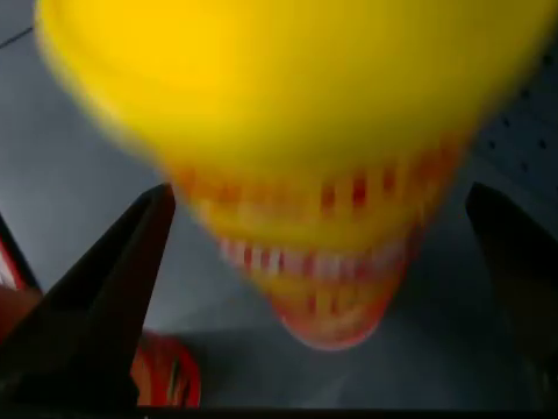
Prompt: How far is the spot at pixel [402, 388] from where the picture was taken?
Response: Estimated at 20.3 cm.

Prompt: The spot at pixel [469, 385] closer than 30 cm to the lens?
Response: yes

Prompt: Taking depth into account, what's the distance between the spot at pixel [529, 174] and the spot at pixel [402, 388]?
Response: roughly 15.4 cm

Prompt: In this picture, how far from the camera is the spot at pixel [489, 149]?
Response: It's 25.0 cm away.

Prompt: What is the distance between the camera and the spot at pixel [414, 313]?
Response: Maybe 21.8 cm.

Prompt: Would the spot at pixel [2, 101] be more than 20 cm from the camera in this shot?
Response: yes

